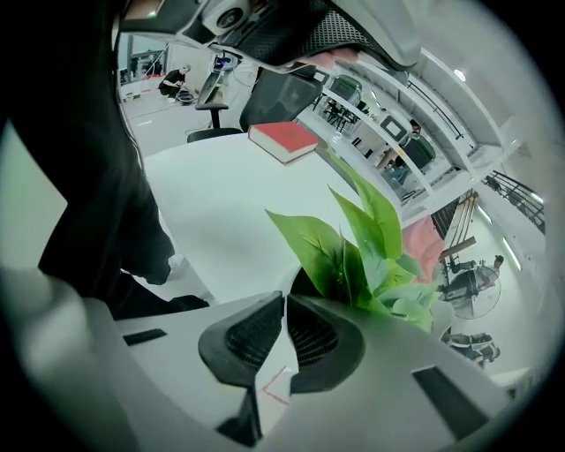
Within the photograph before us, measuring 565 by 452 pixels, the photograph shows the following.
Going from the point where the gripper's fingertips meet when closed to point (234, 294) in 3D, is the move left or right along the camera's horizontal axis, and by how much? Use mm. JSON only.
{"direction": "left", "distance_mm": 76}

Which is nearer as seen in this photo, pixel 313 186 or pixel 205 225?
pixel 205 225

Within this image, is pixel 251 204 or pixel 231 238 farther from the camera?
pixel 251 204

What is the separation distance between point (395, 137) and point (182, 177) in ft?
5.12

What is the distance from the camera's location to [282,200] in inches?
13.16

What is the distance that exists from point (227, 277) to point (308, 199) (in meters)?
0.29

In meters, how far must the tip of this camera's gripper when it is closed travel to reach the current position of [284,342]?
0.17

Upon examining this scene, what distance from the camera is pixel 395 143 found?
0.82 meters

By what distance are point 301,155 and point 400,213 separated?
1477mm

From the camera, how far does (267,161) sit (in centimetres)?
38.3

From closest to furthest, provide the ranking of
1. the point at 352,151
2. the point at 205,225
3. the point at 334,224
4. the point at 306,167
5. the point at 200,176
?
1. the point at 205,225
2. the point at 200,176
3. the point at 334,224
4. the point at 306,167
5. the point at 352,151

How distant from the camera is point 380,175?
4.805ft

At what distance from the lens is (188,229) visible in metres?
0.21

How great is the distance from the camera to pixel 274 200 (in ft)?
1.06

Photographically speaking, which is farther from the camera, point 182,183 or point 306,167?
point 306,167

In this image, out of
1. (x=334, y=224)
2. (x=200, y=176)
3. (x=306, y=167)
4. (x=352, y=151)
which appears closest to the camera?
(x=200, y=176)

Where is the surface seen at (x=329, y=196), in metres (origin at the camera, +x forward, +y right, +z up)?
(0.430, 0.151, 0.102)

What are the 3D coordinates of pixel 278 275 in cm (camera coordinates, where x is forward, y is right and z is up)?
(24.3, -1.2, -9.3)

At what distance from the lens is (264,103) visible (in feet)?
2.37

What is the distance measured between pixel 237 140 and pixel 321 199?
0.33 metres

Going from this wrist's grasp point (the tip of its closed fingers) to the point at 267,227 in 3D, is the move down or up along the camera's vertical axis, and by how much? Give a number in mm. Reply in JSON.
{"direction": "up", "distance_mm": 52}

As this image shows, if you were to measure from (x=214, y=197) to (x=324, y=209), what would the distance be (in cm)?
29.5

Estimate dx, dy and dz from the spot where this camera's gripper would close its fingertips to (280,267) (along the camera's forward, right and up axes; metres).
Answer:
(0.145, -0.002, -0.027)

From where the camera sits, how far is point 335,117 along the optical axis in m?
2.87

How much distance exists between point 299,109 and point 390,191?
1.48m

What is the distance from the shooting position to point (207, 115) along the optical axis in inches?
67.14

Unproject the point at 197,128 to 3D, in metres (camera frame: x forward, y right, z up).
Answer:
(1.473, -1.280, 1.436)
